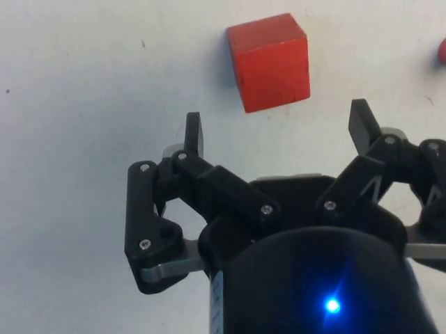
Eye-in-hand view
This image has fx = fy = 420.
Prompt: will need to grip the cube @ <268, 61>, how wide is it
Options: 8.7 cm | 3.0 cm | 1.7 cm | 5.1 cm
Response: 5.1 cm

